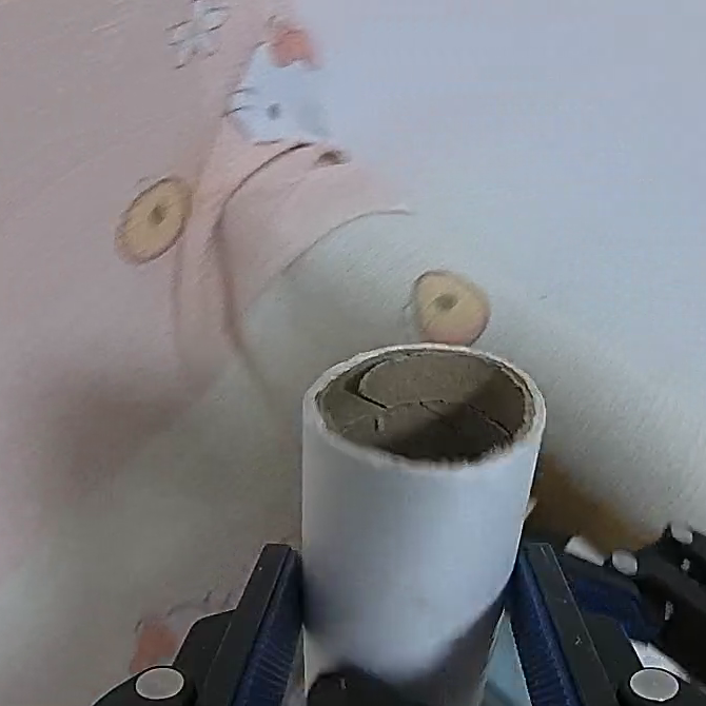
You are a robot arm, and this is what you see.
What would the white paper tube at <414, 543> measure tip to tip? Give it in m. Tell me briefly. The object referred to as the white paper tube at <414, 543> is roughly 0.060 metres long.
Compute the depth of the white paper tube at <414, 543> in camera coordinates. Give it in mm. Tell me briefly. The range from the camera to the white paper tube at <414, 543> is 100 millimetres.
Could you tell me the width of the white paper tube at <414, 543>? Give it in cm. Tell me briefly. The span of the white paper tube at <414, 543> from edge to edge is 3.8 centimetres.
